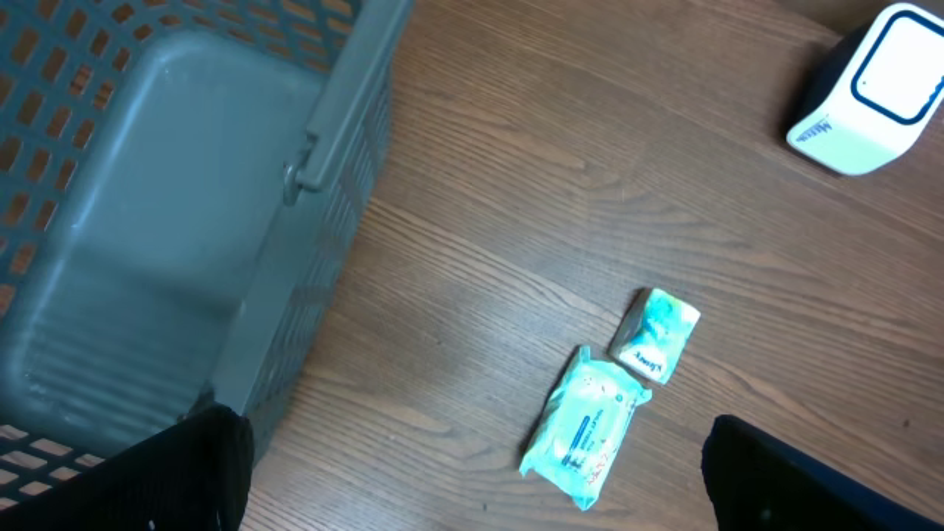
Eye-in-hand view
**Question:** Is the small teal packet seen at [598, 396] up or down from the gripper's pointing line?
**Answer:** down

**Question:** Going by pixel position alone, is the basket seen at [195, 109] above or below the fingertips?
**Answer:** above

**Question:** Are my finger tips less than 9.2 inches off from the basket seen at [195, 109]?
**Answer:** no

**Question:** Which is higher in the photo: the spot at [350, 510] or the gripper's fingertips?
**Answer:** the gripper's fingertips

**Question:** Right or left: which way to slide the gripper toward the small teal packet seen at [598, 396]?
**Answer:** right

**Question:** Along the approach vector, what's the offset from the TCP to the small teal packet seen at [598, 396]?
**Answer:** around 10.4 inches

